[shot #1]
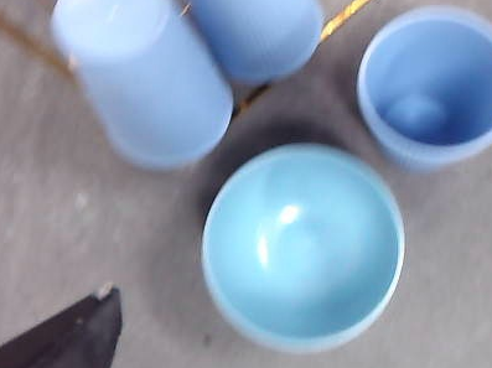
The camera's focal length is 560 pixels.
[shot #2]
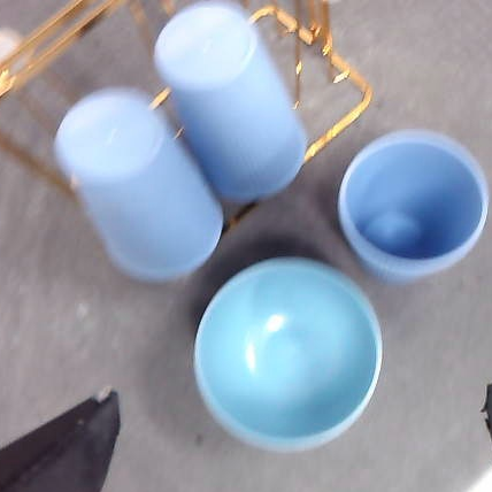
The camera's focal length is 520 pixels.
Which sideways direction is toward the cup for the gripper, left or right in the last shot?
right
